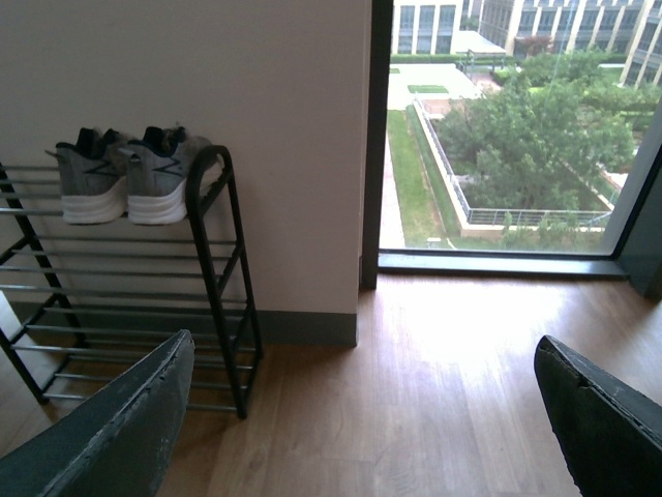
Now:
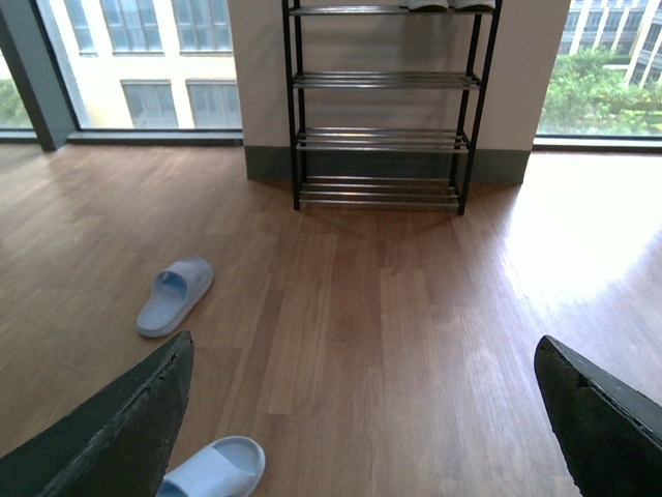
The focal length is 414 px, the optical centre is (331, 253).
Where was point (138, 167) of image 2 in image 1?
hidden
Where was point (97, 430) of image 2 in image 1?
on the gripper
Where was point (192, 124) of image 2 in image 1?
hidden
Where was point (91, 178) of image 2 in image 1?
hidden
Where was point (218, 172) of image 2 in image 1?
hidden
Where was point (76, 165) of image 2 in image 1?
hidden
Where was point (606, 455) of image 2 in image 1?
on the gripper
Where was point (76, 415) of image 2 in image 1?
on the gripper
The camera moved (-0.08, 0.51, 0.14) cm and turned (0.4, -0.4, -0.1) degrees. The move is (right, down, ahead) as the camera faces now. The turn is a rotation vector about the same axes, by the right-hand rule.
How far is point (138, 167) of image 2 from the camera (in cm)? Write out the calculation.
Same point in image 1: hidden, so can't triangulate
Depth by eye ≈ 153.7 cm
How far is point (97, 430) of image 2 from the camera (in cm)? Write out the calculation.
Same point in image 1: it moves with the camera, so can't triangulate
Depth by eye ≈ 6.6 cm
